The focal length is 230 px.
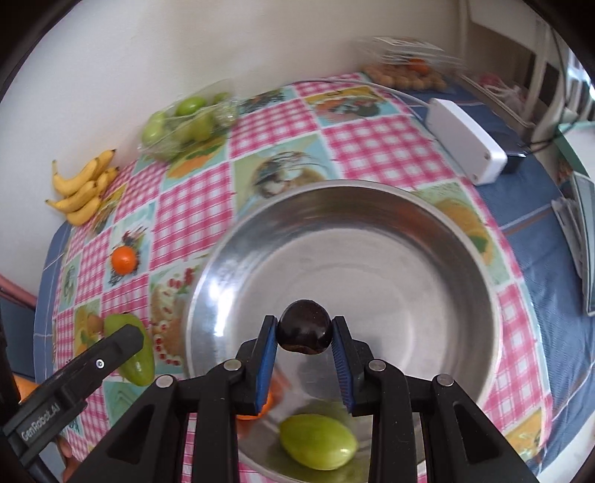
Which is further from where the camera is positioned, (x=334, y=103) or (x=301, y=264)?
(x=334, y=103)

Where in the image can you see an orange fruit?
(251,417)

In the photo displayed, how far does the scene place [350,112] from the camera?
26.3 cm

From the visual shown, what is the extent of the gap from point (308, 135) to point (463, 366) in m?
0.294

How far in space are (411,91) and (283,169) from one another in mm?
279

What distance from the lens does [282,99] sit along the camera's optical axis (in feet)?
1.059

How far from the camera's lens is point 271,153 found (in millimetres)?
259

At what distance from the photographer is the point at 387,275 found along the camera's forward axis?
0.571ft

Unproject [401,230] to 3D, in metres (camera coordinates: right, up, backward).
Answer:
(0.083, 0.026, -0.176)

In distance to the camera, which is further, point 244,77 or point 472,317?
point 244,77

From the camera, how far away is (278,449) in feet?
0.411

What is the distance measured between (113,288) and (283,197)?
276mm

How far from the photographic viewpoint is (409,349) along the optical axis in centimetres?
14.8

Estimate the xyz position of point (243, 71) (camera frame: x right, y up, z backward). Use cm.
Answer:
(-10.9, 35.7, -30.8)

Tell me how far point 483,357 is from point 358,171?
20.7 cm

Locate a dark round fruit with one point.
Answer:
(305,327)

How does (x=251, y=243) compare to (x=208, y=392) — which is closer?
(x=208, y=392)

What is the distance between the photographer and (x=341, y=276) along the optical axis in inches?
7.19

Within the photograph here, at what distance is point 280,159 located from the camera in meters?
0.251
